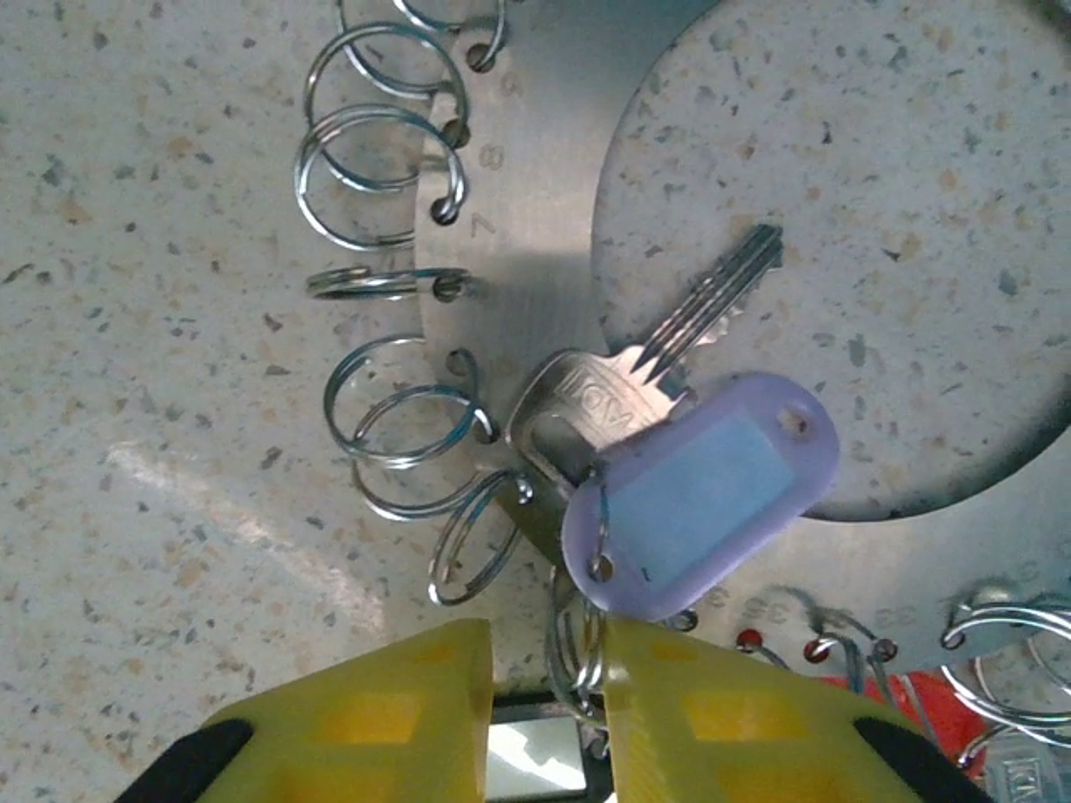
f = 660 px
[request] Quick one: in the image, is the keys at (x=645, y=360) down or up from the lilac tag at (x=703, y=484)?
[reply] up
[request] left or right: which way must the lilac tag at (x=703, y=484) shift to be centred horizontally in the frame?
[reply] left
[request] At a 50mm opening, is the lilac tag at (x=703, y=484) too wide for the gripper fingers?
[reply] no
